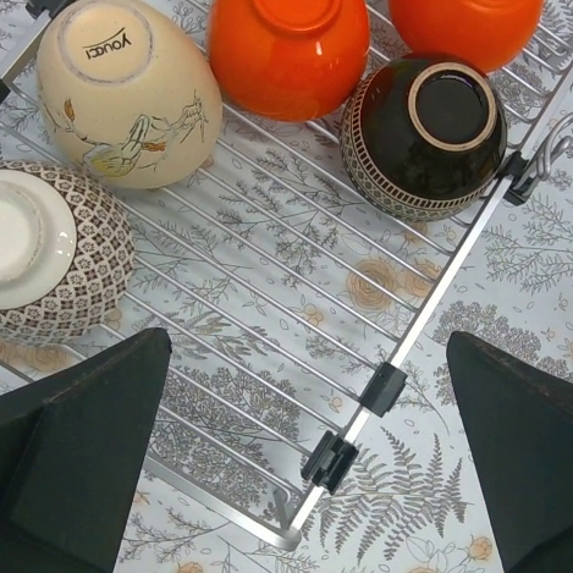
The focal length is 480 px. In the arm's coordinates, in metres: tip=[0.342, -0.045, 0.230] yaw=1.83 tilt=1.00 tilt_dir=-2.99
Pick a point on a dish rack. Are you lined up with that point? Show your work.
Dish rack: at (281, 500)
Spot straight below the gripper: (263, 340)
Error right in the image ≈ 0.016 m
Error up in the image ≈ -0.117 m
Image right, in the arm's axes = (cos(yaw), sin(yaw)) = (cos(1.83), sin(1.83)) = (-0.256, 0.967)
Image up, in the arm's axes = (-sin(yaw), cos(yaw)) = (-0.967, -0.256)
Move = error right × image right + error up × image up = 0.016 × (-0.256, 0.967) + (-0.117) × (-0.967, -0.256) = (0.109, 0.045) m
Goal = tip + move = (0.342, -0.045) + (0.109, 0.045) = (0.451, 0.000) m
Distance to move = √(0.109² + 0.045²) = 0.118 m
Lined up (within 0.02 m)? 0.118 ≥ 0.02, so no
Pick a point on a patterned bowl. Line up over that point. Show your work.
Patterned bowl: at (32, 248)
Spot straight below the gripper: (263, 340)
Error right in the image ≈ -0.123 m
Error up in the image ≈ 0.045 m
Image right, in the arm's axes = (cos(yaw), sin(yaw)) = (cos(1.83), sin(1.83)) = (-0.256, 0.967)
Image up, in the arm's axes = (-sin(yaw), cos(yaw)) = (-0.967, -0.256)
Move = error right × image right + error up × image up = -0.123 × (-0.256, 0.967) + 0.045 × (-0.967, -0.256) = (-0.012, -0.130) m
Goal = tip + move = (0.342, -0.045) + (-0.012, -0.130) = (0.330, -0.175) m
Distance to move = √((-0.012)² + (-0.130)²) = 0.131 m
Already lined up (within 0.02 m)? 0.131 ≥ 0.02, so no
